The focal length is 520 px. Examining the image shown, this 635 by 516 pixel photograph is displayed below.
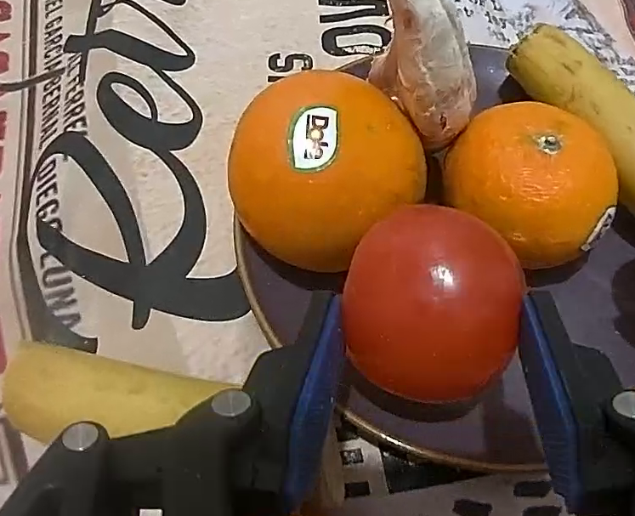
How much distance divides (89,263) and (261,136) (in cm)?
9.5

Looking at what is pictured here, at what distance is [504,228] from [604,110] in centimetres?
7.0

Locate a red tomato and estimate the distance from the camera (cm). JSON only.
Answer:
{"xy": [433, 298], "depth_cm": 10.6}

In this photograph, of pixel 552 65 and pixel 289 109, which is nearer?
pixel 289 109

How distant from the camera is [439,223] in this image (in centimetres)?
11.5

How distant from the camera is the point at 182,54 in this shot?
25.9 centimetres

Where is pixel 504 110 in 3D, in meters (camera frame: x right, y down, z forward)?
(0.064, -0.051, 0.168)

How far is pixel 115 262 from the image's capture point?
0.637ft

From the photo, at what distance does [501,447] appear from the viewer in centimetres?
14.2

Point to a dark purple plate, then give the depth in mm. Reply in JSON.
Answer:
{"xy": [603, 329], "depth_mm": 170}

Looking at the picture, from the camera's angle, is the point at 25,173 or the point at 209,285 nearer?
the point at 209,285

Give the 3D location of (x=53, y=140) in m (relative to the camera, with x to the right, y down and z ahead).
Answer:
(-0.128, -0.049, 0.222)

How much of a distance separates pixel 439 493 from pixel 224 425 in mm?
100

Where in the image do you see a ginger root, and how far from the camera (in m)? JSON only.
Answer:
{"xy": [424, 48], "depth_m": 0.138}

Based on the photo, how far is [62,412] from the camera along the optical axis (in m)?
0.138

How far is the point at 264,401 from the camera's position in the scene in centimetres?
8.8

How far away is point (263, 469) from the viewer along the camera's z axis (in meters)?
0.074

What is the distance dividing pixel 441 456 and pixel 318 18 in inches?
9.40

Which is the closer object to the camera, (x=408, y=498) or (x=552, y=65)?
(x=408, y=498)

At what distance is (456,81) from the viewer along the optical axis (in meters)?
0.147
